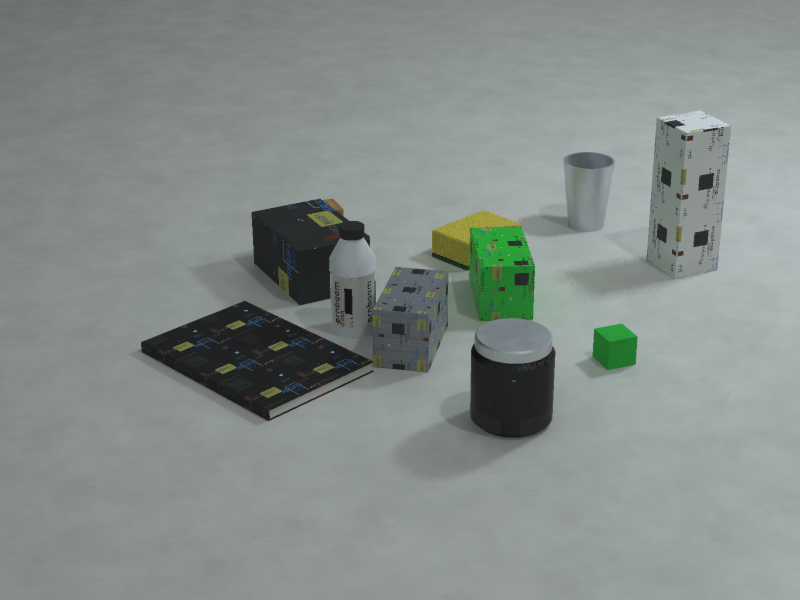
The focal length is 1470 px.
1. Depth to the jar at (512, 377), please. Measure in metres.
The jar at (512, 377) sits about 1.53 metres away.
2. How far is it from the box at (687, 193) over to the bottle at (352, 283), in metres?
That's roughly 0.46 metres.
3. What depth would a depth sensor at the camera report for the book at (257, 359), in metres?
Depth: 1.71 metres.
4. Measure the book at (257, 359) to the jar at (512, 377), straight line. Measure in metres.
Straight line: 0.33 metres.
5. Can you estimate how far point (234, 383) is from point (526, 345), in metres?
Straight line: 0.34 metres.
6. What is the depth value of point (234, 383), in metres?
1.65 metres.
7. Need to know the nearer one: the bottle at (352, 283) or point (364, 208).
the bottle at (352, 283)
